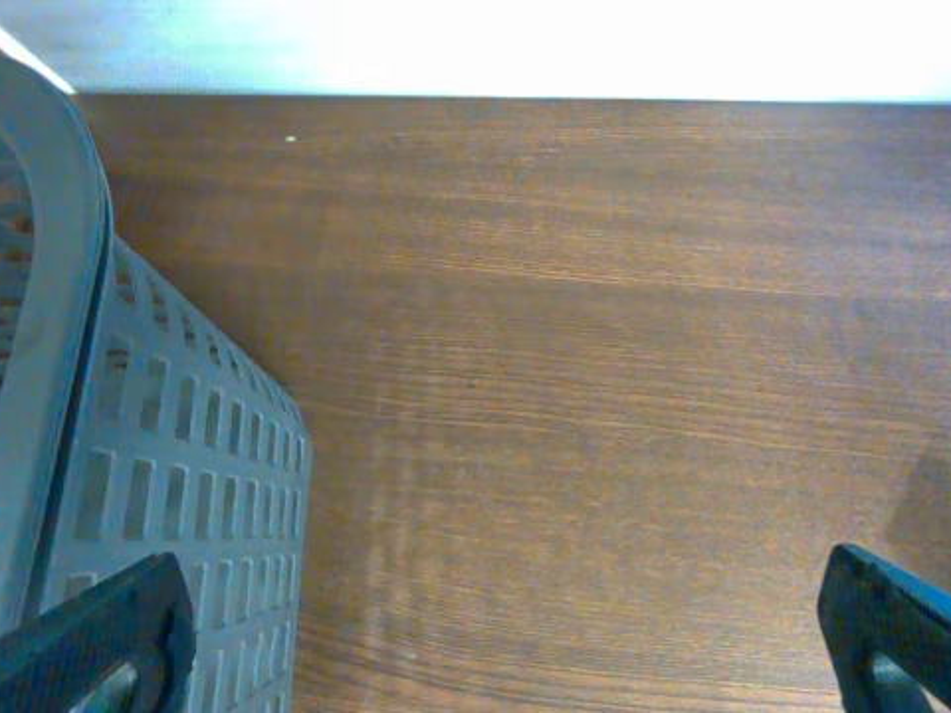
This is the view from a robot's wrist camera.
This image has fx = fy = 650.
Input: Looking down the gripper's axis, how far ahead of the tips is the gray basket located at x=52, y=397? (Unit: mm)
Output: 71 mm
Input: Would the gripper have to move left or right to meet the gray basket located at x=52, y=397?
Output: Left
